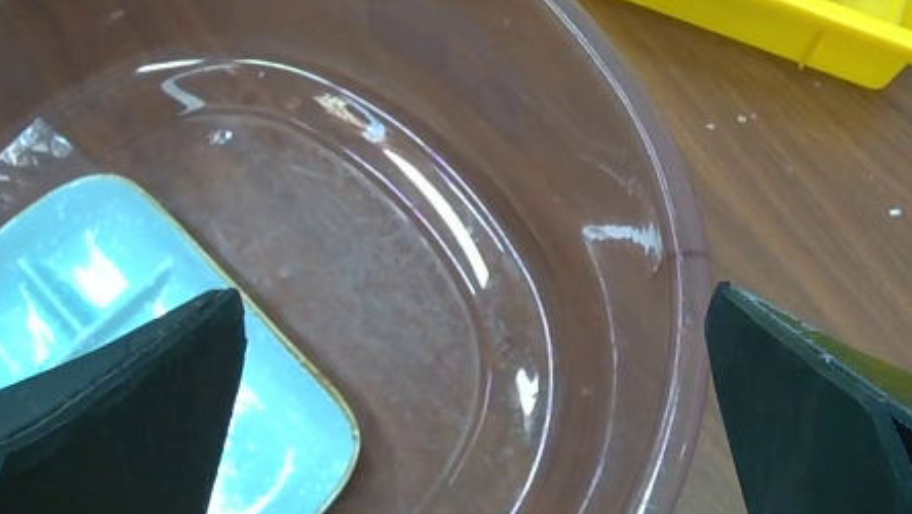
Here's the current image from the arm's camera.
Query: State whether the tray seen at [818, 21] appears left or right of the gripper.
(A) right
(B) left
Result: A
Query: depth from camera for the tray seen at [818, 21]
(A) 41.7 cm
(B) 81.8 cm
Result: A
